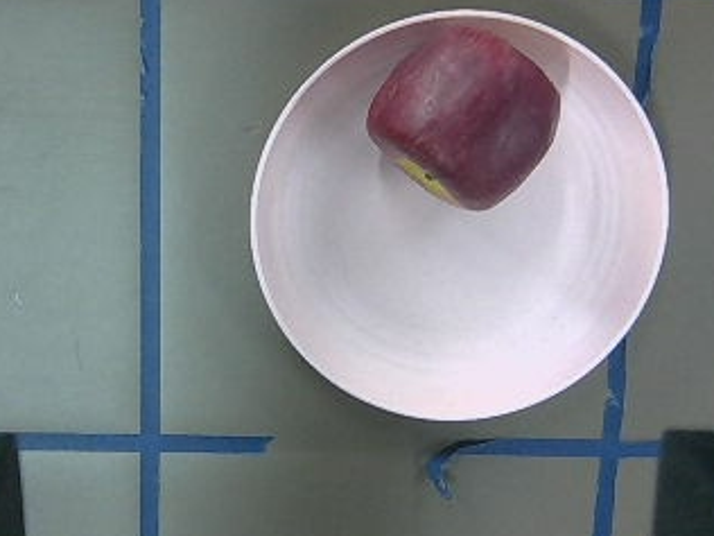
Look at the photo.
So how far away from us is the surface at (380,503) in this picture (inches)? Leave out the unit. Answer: 22.2
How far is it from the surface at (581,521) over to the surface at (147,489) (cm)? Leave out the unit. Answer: 22.8
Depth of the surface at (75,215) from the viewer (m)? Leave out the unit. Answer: 0.508
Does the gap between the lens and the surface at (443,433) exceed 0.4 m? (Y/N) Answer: Y
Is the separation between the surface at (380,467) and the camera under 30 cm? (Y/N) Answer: N
